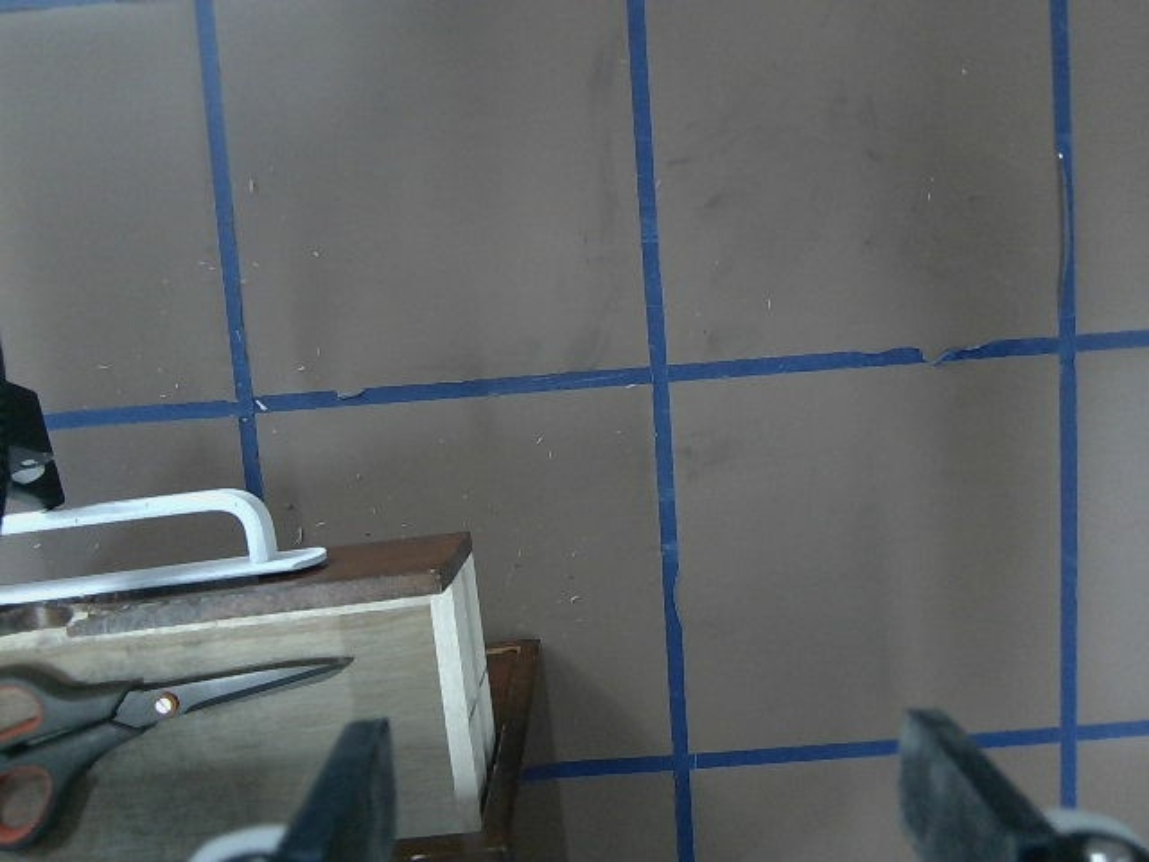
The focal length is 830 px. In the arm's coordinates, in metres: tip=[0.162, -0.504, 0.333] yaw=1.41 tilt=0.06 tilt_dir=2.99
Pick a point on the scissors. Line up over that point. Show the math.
Scissors: at (69, 722)
Spot straight below the gripper: (604, 508)
Gap right in the image ≈ -0.220 m
Gap up in the image ≈ -0.059 m
Image right, in the arm's axes = (cos(yaw), sin(yaw)) = (cos(1.41), sin(1.41)) = (0.160, 0.987)
Image up, in the arm's axes = (-sin(yaw), cos(yaw)) = (-0.987, 0.160)
Move = gap right · image right + gap up · image up = -0.220 · (0.160, 0.987) + (-0.059) · (-0.987, 0.160) = (0.023, -0.227) m
Goal = tip + move = (0.162, -0.504) + (0.023, -0.227) = (0.185, -0.731) m
Length of the move = √(0.023² + (-0.227)²) = 0.228 m
Lined up before moving (within 0.02 m)? 0.228 ≥ 0.02, so no
